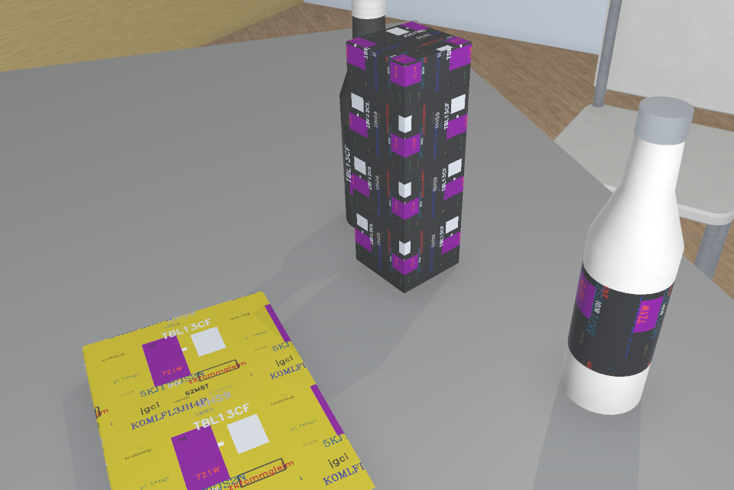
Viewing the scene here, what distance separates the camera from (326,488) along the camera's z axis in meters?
0.431

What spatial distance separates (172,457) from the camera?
1.487 feet

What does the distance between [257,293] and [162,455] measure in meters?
0.170

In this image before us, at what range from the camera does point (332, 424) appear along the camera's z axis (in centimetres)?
47.1

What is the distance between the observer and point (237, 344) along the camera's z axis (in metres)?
0.538

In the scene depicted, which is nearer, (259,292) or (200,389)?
(200,389)

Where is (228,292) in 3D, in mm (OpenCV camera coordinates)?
(-128, 44, 643)

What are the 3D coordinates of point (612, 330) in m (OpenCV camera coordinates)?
(0.166, 0.057, 0.468)

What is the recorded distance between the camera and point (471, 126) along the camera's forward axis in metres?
0.907

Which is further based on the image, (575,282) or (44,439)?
(575,282)

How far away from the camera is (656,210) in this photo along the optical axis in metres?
0.423

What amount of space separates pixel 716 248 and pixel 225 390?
1.714m

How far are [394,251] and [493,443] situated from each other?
19.5 cm

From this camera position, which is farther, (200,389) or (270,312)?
(270,312)

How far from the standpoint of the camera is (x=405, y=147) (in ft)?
1.795

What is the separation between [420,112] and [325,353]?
0.210 m

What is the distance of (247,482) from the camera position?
1.430 ft
